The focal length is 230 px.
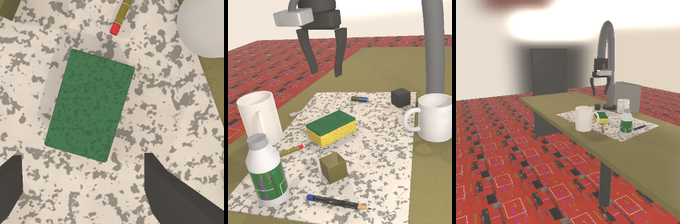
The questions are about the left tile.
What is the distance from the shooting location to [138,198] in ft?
0.931

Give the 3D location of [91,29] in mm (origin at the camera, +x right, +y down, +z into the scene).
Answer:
(-23, -92, 241)

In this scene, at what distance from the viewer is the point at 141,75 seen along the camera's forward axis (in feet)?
0.836

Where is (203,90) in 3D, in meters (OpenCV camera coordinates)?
(0.102, -0.026, 0.262)

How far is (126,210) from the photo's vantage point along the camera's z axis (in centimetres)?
28.6

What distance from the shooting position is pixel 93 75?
21.8cm

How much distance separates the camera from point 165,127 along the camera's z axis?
26.8cm

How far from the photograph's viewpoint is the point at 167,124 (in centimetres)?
26.8

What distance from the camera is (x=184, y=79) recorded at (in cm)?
25.8

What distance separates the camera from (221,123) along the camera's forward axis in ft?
0.887

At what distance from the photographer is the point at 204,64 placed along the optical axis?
0.846 feet
